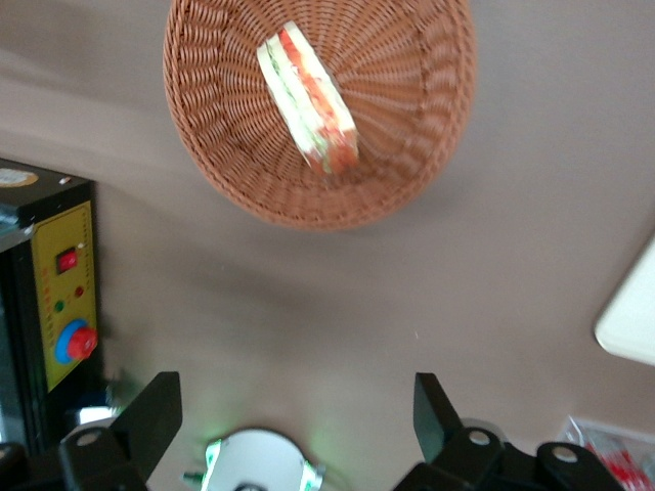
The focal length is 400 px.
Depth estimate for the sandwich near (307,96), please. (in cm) 33.2 cm
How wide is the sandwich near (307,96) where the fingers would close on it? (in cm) 5.2 cm
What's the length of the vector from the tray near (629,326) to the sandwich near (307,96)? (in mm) 484 mm
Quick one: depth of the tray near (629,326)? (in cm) 49.6 cm
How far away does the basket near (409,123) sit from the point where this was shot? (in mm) 416 mm
